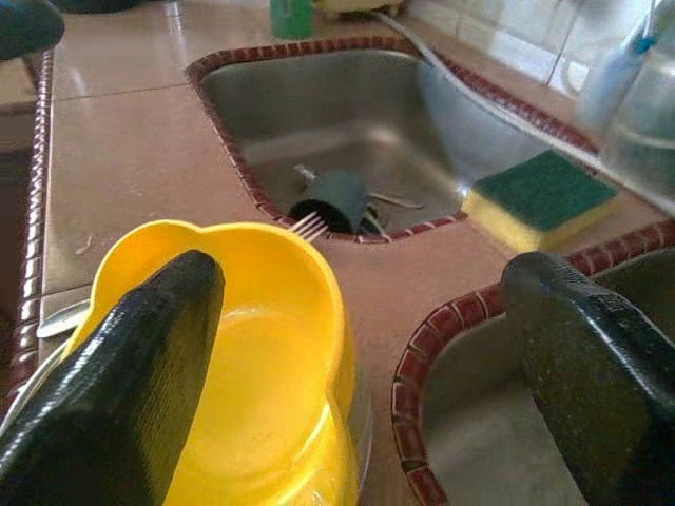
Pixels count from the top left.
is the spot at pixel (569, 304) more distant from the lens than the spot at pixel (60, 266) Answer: nope
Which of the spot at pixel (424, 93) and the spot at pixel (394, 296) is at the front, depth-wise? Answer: the spot at pixel (394, 296)
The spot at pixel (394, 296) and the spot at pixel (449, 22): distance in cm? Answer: 55.9 cm
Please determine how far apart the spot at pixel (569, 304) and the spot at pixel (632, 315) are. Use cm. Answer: 0.9 cm
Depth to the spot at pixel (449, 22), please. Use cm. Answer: 65.3 cm
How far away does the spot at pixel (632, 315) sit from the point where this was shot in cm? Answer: 6.9 cm
